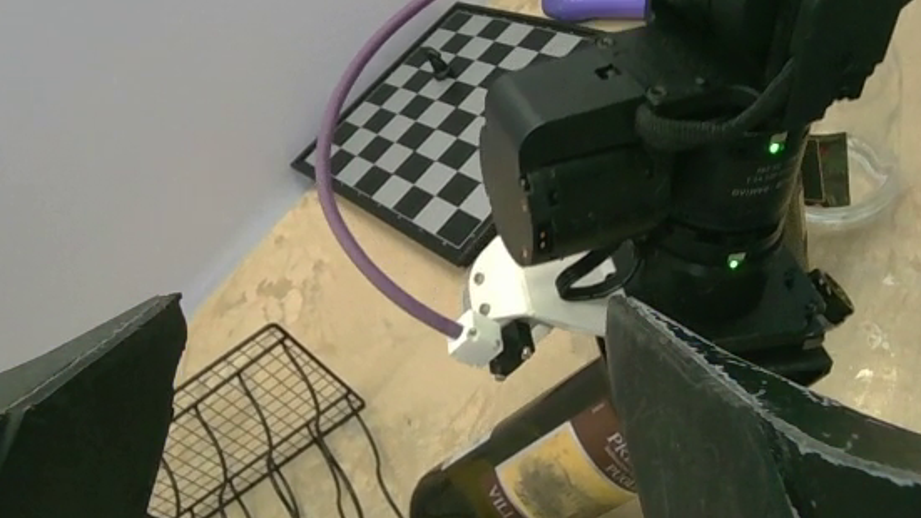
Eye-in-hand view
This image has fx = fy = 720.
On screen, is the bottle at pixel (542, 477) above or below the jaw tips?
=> The bottle at pixel (542, 477) appears below the jaw tips in the frame.
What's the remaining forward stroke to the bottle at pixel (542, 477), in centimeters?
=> Roughly 7 centimeters.
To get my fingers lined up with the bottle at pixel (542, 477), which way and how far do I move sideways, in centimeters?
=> 7 centimeters to the right, approximately.
